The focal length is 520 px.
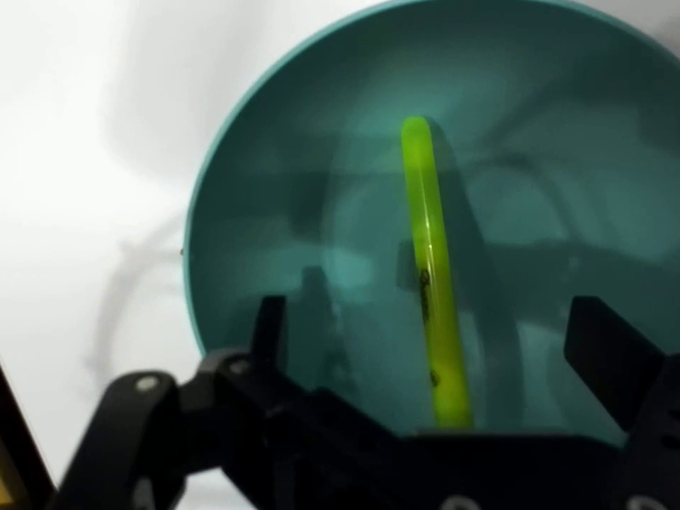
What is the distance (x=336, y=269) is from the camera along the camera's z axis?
0.739ft

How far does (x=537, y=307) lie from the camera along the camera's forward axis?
22.1 cm

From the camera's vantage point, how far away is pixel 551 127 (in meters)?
0.193

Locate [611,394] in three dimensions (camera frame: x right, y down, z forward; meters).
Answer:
(0.070, 0.036, 0.136)

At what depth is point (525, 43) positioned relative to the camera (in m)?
0.160

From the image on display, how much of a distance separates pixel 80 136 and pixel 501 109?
0.575 ft

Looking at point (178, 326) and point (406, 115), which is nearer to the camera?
point (406, 115)

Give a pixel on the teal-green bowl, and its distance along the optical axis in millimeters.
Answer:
(296, 141), 186 millimeters

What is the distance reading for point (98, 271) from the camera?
0.791ft

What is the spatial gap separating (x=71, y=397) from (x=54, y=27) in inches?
6.88

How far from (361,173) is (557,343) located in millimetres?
108

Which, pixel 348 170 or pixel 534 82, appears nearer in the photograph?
pixel 534 82

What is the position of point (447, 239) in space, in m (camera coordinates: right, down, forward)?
(0.045, -0.006, 0.220)

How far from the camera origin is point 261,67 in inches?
8.26

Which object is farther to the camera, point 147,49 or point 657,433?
point 147,49

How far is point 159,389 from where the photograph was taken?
0.104 metres

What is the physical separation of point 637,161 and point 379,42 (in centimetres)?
9.7

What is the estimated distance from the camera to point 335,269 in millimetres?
225
